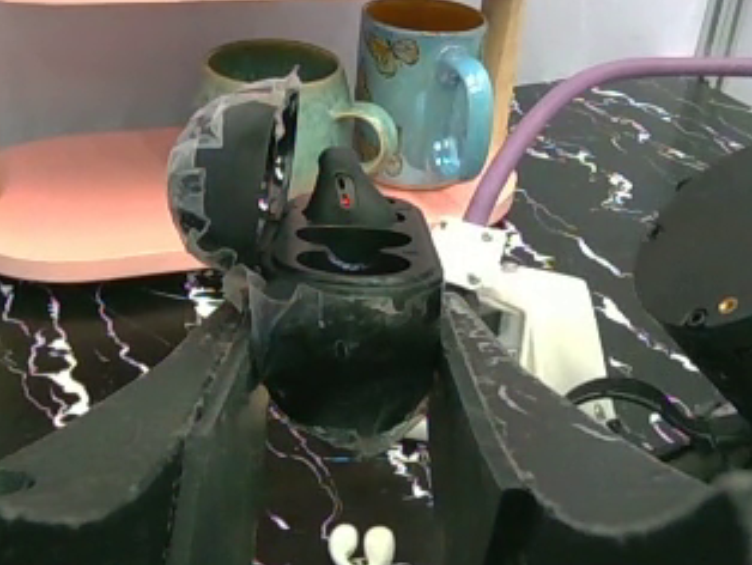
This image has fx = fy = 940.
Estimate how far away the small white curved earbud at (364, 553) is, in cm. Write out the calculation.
Physical span ≈ 2.7 cm
Endpoints: (331, 553), (393, 553)
Span in the image = 393 − 331 = 62 px
Distance from the camera = focal length × physical span ÷ span in the image = 940 × 2.7 ÷ 62 = 40.9 cm
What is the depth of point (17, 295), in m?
0.56
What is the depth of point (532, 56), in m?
0.93
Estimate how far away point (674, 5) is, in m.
1.00
